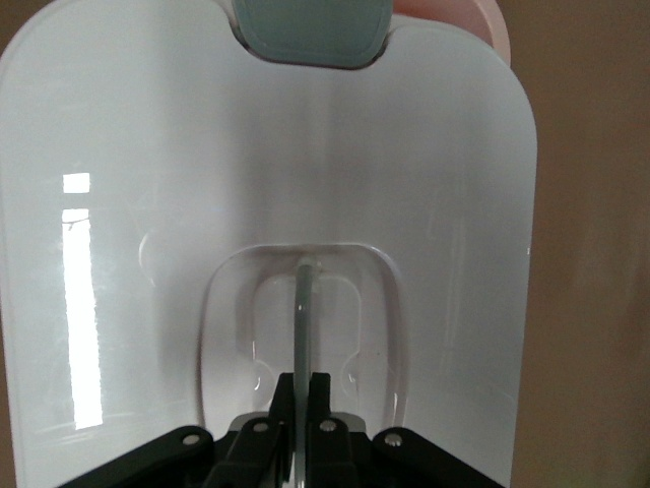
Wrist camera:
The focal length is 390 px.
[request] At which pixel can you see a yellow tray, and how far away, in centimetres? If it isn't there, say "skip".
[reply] skip
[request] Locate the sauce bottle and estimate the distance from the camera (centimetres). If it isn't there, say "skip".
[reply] skip
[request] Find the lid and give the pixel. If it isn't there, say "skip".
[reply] 406,153
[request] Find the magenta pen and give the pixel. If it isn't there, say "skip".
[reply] skip
